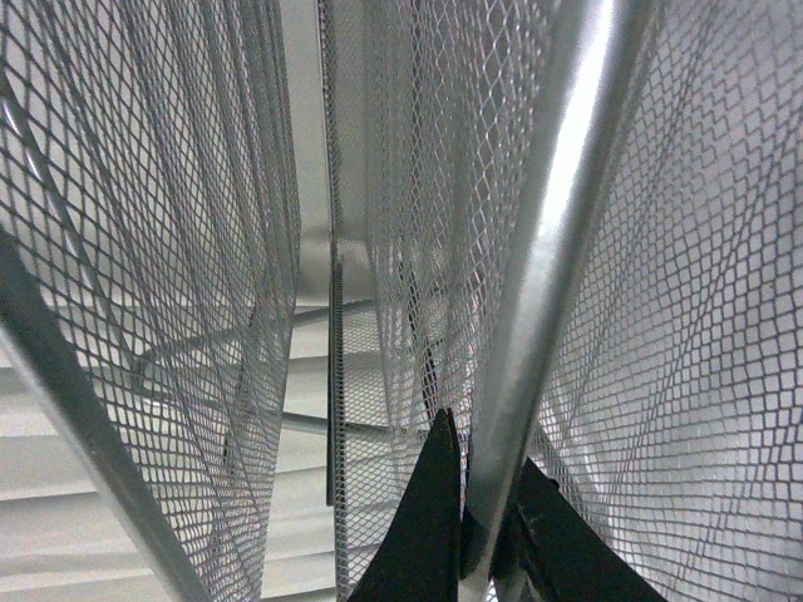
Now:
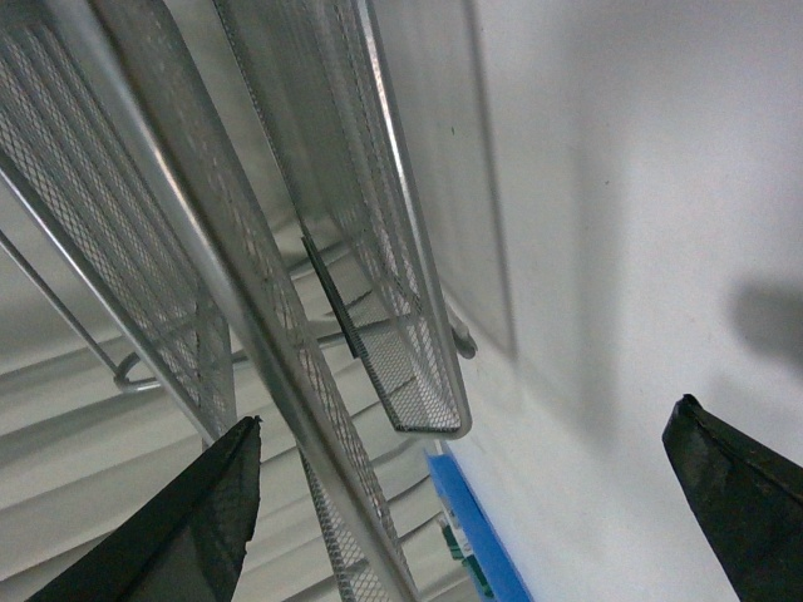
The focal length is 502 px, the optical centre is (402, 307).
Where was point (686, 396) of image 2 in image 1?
on the gripper
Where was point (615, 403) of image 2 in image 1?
out of view
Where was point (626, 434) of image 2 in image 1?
out of view
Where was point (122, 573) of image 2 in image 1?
on the gripper
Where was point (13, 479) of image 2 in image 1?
out of view
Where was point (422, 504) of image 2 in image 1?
hidden
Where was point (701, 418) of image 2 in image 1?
on the gripper
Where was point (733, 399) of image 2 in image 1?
out of view
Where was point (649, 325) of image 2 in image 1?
out of view
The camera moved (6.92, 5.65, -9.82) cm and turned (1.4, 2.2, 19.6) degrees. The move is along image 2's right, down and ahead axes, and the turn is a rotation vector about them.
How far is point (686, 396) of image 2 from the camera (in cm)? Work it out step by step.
Match in image 1: it moves with the camera, so can't triangulate
Depth by eye ≈ 9.8 cm
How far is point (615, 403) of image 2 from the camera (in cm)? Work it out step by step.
Match in image 1: out of view, so can't triangulate
Depth by eye ≈ 18.7 cm
